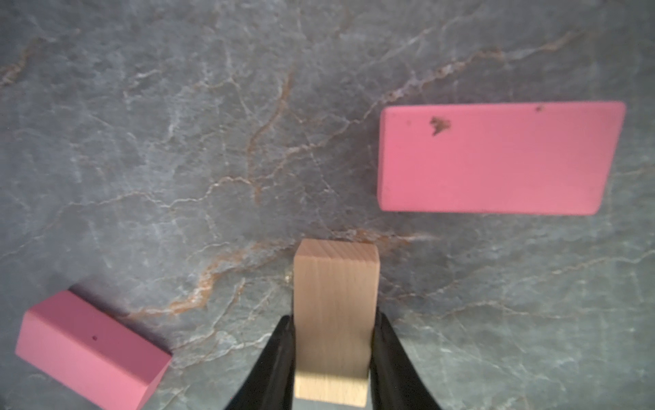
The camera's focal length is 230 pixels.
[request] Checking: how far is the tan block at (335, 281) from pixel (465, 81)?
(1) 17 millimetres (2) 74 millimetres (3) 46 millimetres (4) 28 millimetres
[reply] 2
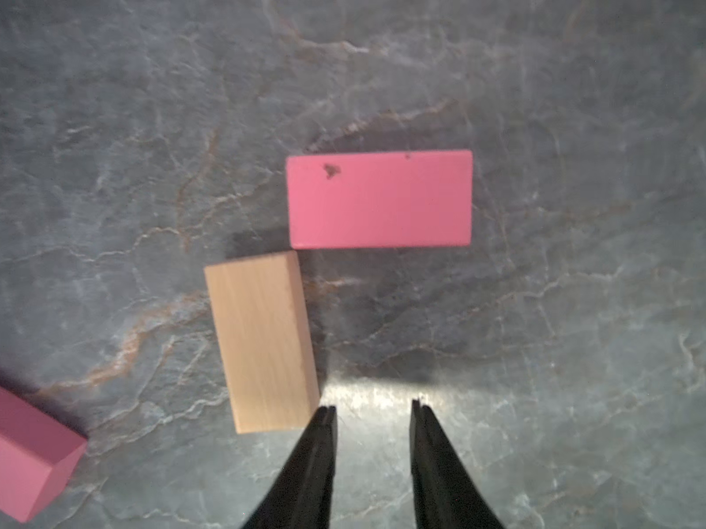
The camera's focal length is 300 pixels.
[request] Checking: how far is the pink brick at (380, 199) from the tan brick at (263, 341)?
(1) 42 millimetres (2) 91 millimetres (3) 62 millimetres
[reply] 3
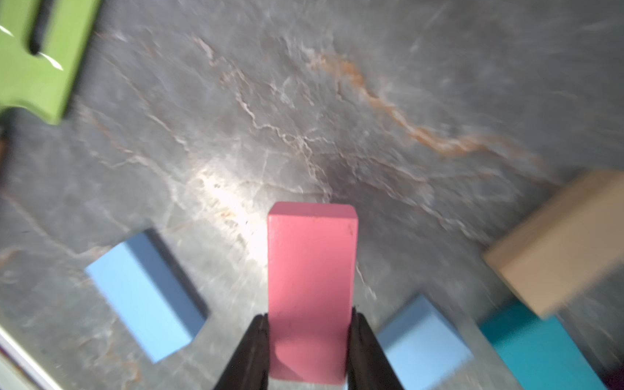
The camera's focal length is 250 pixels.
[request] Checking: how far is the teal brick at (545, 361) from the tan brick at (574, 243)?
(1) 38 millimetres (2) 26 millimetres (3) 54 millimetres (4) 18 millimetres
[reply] 3
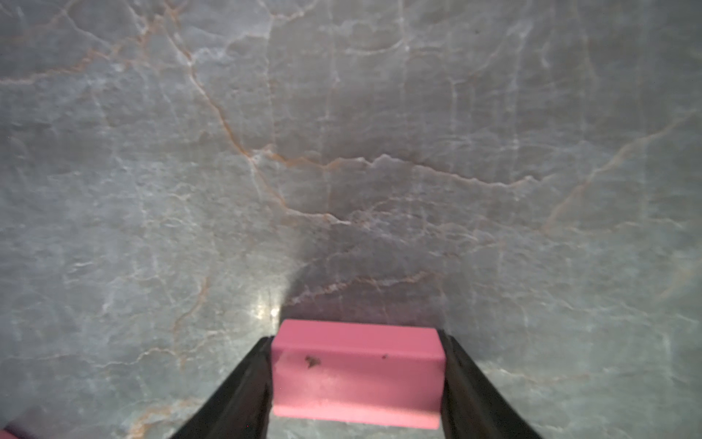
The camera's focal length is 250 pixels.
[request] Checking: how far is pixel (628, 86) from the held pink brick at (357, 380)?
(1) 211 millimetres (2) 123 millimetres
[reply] 2
